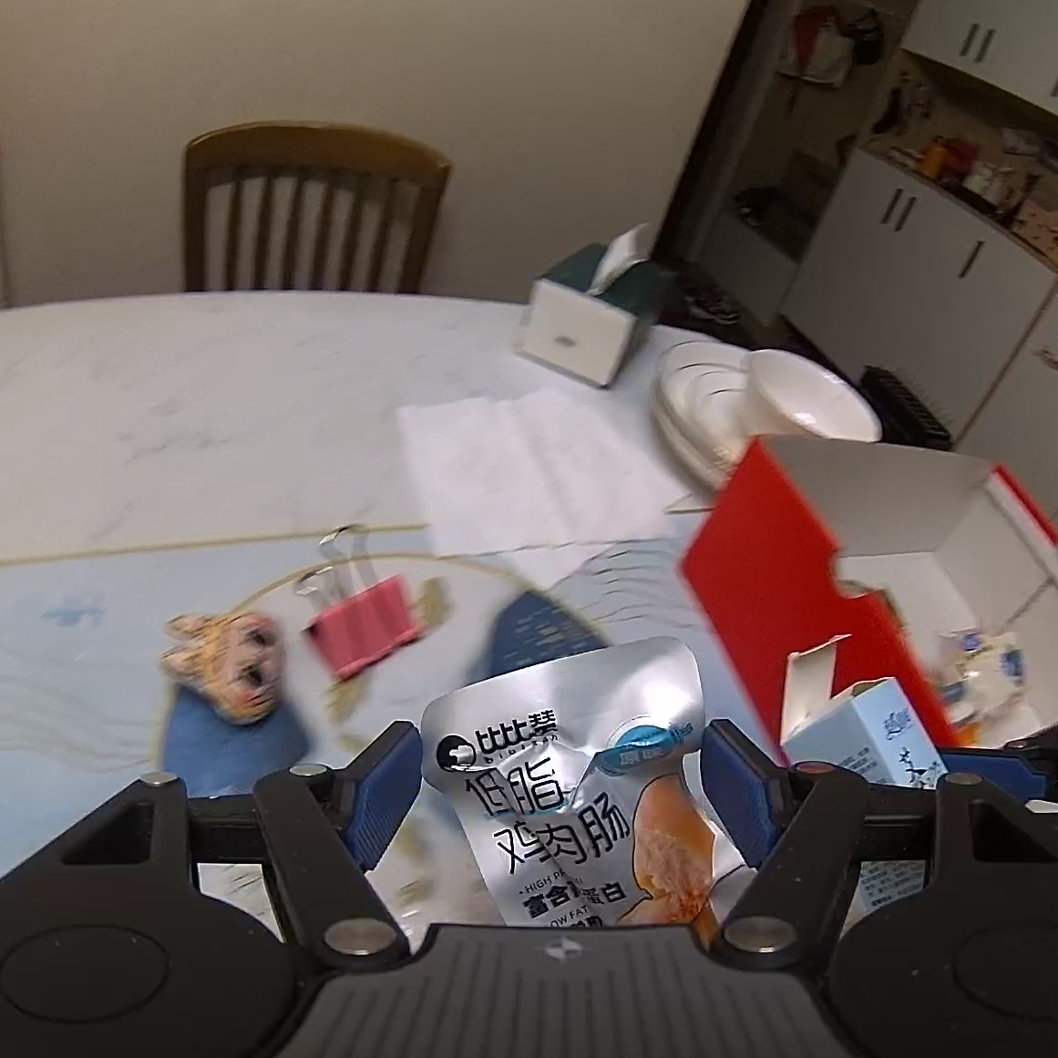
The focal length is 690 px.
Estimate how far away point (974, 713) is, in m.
0.346
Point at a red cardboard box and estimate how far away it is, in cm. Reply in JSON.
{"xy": [779, 576], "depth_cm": 35.2}
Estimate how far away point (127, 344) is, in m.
0.441
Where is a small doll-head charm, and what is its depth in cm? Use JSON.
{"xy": [232, 662], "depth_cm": 27.3}
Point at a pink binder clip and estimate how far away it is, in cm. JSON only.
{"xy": [374, 626], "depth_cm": 32.3}
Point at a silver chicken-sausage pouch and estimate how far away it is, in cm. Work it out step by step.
Pixel: (570, 785)
Edges: (451, 799), (685, 779)
Span in the image = sqrt((685 - 451)**2 + (799 - 779)**2) = 235 px
True span ~ 5.5 cm
Depth = focal length * true span / span in the image = 690 * 5.5 / 235 = 16.1 cm
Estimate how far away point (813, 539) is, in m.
0.328
